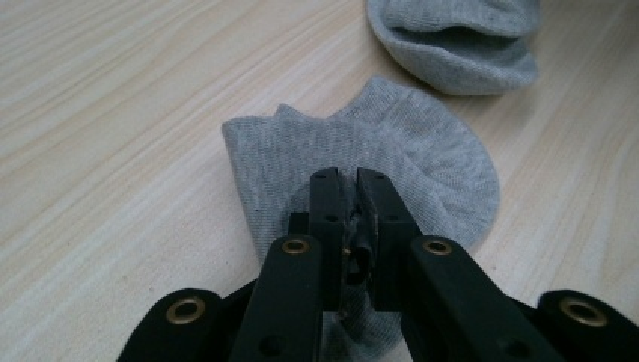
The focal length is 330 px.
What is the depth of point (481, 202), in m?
0.107
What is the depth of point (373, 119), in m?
0.116
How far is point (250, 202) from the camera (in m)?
0.088
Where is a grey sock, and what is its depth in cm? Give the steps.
Pixel: (454, 39)
Endpoints: (386, 47), (526, 47)
Span in the image = 526 - 386 = 140 px
True span ≈ 6.3 cm
Distance from the camera = focal length · true span / span in the image = 330 · 6.3 / 140 = 14.8 cm
